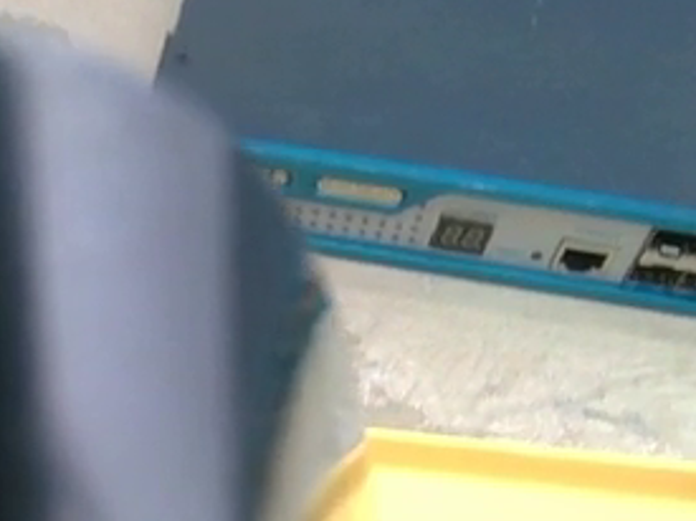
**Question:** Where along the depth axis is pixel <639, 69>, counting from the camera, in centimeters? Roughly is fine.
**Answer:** 37 centimeters or so.

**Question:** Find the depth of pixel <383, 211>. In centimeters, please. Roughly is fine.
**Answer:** Close to 34 centimeters.

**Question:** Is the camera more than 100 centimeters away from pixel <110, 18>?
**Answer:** Nope

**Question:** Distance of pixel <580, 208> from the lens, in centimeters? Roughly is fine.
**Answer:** That's 33 centimeters.

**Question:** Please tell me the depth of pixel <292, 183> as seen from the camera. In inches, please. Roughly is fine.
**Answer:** Its depth is about 13 inches.

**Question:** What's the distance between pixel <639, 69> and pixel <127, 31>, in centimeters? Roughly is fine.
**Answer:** Estimated: 18 centimeters.

